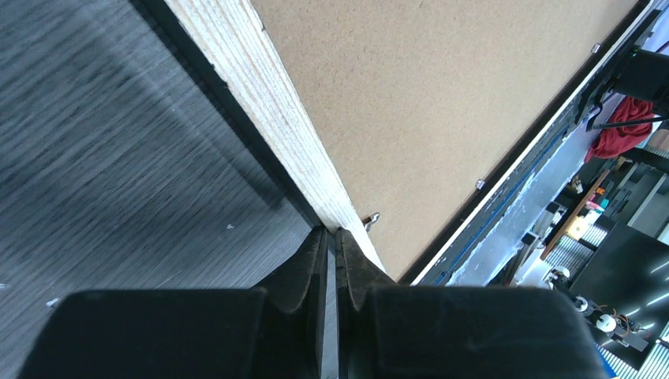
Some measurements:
In camera coordinates, the spot at pixel x=482, y=242 has a depth of 50.4 centimetres.
The depth of the spot at pixel x=20, y=305 is 9.0 centimetres.
From the viewpoint of this photo, the spot at pixel x=587, y=225 is 283.9 centimetres away.
From the viewpoint of this photo, the spot at pixel x=612, y=99 is 61.3 centimetres away.
By my estimate, the spot at pixel x=524, y=171 is 45.2 centimetres from the camera.
The spot at pixel x=634, y=229 and the spot at pixel x=80, y=41 differ in depth, and the closer of them is the spot at pixel x=80, y=41.
